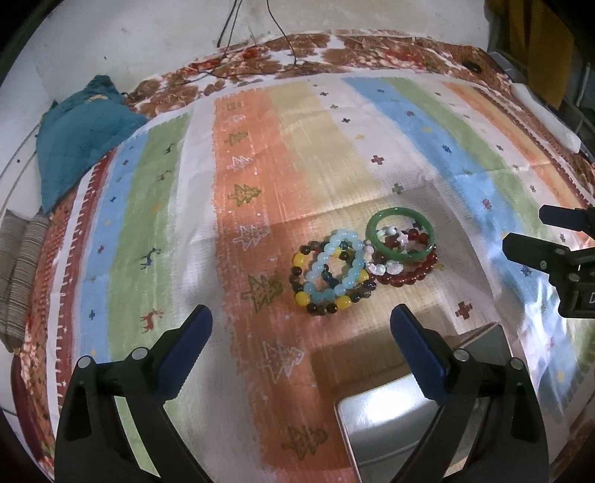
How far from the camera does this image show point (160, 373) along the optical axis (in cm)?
5.8

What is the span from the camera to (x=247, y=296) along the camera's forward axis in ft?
0.717

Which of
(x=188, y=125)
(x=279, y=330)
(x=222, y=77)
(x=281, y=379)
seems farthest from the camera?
(x=222, y=77)

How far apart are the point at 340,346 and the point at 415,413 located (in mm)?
102

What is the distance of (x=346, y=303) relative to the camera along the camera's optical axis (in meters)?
0.205

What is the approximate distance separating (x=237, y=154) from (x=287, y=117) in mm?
124

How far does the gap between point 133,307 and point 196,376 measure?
123 mm

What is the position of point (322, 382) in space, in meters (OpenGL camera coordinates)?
(0.018, -0.120, -0.175)

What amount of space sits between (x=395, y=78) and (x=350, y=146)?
15.69 inches

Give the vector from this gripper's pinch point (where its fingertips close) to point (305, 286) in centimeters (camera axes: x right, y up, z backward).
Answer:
(0.5, -0.5, -9.0)

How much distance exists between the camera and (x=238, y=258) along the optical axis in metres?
0.241

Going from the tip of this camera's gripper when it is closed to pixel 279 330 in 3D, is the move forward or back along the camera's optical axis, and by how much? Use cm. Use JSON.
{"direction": "forward", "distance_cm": 6.9}

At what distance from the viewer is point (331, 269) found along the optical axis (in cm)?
23.2

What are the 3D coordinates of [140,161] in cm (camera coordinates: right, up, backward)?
(-33.8, 17.6, -36.8)

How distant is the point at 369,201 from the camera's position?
0.268 meters

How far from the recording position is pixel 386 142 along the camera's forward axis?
0.320m

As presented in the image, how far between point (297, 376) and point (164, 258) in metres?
0.207

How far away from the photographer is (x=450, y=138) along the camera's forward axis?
32.6 cm

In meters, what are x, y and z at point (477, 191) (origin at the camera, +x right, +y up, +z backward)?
(0.264, 0.081, -0.263)

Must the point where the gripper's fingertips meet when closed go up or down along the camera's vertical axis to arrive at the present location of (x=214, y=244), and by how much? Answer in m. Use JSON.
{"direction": "up", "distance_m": 0.036}

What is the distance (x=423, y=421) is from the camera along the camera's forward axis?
14.1 centimetres

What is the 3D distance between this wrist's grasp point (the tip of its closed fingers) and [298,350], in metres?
0.084

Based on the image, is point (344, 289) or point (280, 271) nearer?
point (344, 289)

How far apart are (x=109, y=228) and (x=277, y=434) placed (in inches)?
15.42

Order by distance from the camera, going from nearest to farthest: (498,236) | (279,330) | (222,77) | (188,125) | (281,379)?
(281,379)
(279,330)
(498,236)
(188,125)
(222,77)

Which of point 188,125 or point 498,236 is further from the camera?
point 188,125

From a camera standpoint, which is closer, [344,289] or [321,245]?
[344,289]
